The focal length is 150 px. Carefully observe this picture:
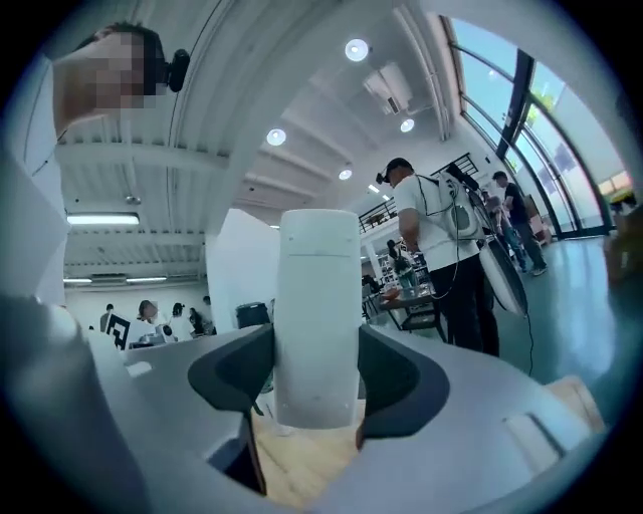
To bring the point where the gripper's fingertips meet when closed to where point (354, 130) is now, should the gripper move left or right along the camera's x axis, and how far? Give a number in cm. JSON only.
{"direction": "right", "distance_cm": 126.6}

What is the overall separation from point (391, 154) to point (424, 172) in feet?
5.304

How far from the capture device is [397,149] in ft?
16.830

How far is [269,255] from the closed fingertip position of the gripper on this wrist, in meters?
4.037

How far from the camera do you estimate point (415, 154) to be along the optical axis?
4.716 meters

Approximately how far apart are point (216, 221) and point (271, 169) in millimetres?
4953

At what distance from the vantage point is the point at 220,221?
2068mm

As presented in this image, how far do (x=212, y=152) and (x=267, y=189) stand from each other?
607.7 centimetres

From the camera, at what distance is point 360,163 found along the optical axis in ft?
21.235

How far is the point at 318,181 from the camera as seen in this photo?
7.376m

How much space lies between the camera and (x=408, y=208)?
2.439ft

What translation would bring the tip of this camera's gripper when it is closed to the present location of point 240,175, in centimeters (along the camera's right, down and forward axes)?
(-85.5, -91.0, 132.4)

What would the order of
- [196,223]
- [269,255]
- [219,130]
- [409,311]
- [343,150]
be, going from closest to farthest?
[219,130] → [409,311] → [196,223] → [269,255] → [343,150]

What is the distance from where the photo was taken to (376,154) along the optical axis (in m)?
5.826

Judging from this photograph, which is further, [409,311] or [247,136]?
[409,311]

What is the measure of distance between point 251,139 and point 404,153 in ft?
20.781

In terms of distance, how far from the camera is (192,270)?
152.06 inches

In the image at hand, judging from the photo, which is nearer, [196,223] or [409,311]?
[409,311]

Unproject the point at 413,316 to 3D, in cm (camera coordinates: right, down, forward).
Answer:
(103.6, 69.9, 146.6)

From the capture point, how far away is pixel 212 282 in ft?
7.268

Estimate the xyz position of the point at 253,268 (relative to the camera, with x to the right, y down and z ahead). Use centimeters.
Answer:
(-154.9, 33.9, 336.4)

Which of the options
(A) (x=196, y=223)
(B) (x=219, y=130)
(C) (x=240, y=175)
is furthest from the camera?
(A) (x=196, y=223)

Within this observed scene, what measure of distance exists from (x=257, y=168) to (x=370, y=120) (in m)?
4.752

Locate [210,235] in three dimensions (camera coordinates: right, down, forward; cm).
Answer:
(-195.0, -33.1, 235.2)

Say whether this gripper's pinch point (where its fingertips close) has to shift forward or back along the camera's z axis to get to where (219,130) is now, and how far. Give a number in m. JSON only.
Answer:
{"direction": "forward", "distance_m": 0.936}

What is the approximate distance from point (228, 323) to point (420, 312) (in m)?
2.796
